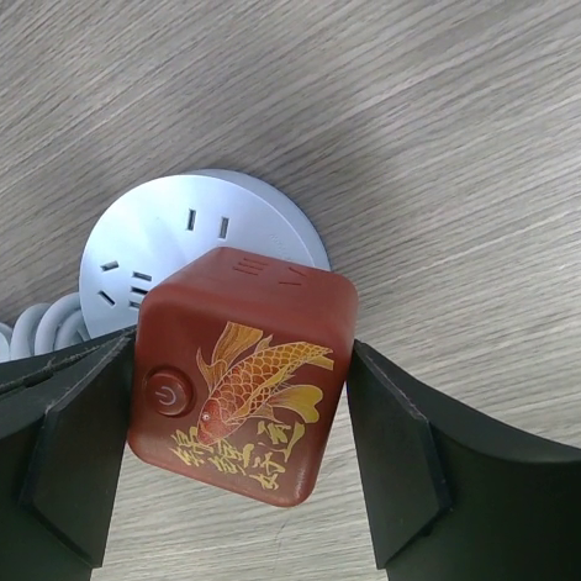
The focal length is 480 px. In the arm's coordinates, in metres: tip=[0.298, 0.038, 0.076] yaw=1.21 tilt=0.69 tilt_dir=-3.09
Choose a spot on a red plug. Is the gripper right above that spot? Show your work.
Red plug: pixel (246, 333)
Where the gripper would land: (240, 353)
Gap right in the picture ≈ 0.011 m
Gap up in the picture ≈ 0.016 m
Picture right, in the arm's axes = (cos(yaw), sin(yaw)) = (cos(1.21), sin(1.21)) = (0.353, 0.936)
Picture up, in the arm's axes = (-sin(yaw), cos(yaw)) = (-0.936, 0.353)
Move = gap right · picture right + gap up · picture up = 0.011 · (0.353, 0.936) + 0.016 · (-0.936, 0.353) = (-0.011, 0.016) m
Target = tip + move = (0.298, 0.038) + (-0.011, 0.016) = (0.287, 0.054) m
Distance to move = √((-0.011)² + 0.016²) = 0.019 m
Lined up (within 0.02 m)? 0.019 < 0.02, so yes
